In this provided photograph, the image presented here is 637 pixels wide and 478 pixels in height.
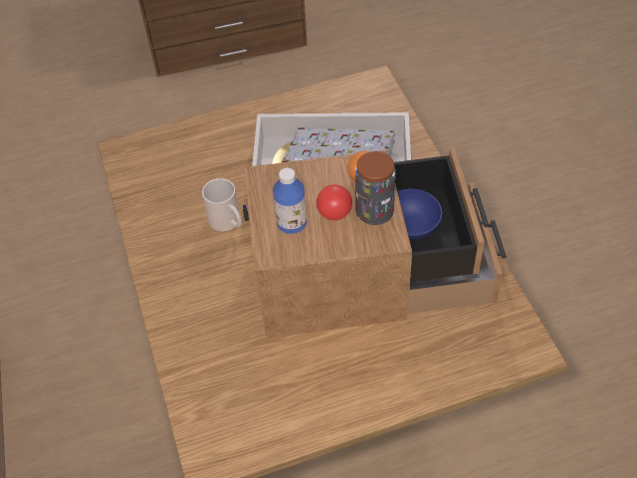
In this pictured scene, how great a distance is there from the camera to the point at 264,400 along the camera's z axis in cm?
177.0

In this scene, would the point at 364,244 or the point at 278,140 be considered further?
the point at 278,140

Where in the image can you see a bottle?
(290, 202)

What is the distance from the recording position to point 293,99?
2318 millimetres

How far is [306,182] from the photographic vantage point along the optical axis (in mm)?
1804

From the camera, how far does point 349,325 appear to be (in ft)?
6.113

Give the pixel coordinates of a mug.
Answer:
[221,211]

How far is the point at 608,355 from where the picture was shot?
105.10 inches

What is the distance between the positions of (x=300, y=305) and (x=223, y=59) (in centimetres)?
201.0

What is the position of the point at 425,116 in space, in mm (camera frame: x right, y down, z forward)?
(414, -475, 3344)

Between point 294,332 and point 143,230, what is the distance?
47.1cm

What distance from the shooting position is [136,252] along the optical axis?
2.020m

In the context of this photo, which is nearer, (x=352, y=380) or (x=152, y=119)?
(x=352, y=380)

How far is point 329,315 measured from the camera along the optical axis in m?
1.822

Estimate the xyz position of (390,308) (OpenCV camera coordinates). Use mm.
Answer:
(153, 146, 1831)

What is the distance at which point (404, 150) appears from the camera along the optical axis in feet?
7.108

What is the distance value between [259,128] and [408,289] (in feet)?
2.036

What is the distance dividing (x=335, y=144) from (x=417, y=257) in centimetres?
48.2

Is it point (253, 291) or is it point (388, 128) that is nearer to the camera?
point (253, 291)
